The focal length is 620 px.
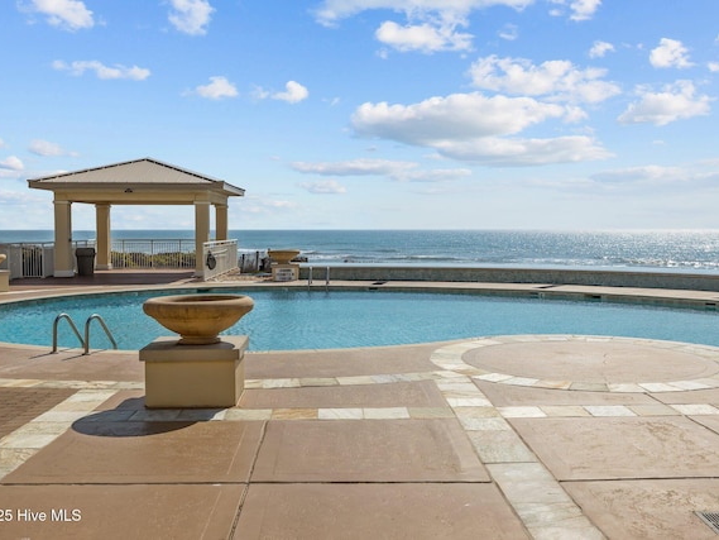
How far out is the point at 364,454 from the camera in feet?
15.3

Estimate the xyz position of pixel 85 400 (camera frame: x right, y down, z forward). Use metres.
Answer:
(-2.72, 1.29, 6.18)

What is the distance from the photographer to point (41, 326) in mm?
12393

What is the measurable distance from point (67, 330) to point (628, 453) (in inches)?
415

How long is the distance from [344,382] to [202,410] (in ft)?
5.55

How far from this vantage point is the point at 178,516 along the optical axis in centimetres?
363

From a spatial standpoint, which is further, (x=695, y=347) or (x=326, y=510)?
(x=695, y=347)

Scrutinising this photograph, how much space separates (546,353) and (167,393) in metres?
5.25

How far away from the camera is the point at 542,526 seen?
11.6 feet

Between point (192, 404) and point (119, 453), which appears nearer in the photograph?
point (119, 453)

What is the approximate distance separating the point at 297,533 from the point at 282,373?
3974 mm

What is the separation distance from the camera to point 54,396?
631 cm

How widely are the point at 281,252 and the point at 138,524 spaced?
17035 mm

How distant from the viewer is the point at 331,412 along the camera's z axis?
226 inches

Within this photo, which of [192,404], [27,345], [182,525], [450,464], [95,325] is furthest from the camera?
[95,325]

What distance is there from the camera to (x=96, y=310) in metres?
14.8

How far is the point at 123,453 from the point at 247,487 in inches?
48.4

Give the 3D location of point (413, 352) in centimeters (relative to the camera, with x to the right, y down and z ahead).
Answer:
(77, 116, 872)

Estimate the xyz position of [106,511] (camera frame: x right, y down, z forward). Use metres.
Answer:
(-1.50, 1.43, 3.69)

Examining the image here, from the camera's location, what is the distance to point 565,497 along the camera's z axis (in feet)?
12.8

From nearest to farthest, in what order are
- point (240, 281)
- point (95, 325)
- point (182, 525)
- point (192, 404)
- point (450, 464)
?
1. point (182, 525)
2. point (450, 464)
3. point (192, 404)
4. point (95, 325)
5. point (240, 281)

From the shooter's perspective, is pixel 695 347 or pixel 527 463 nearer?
pixel 527 463

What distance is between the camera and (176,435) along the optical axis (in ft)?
16.7
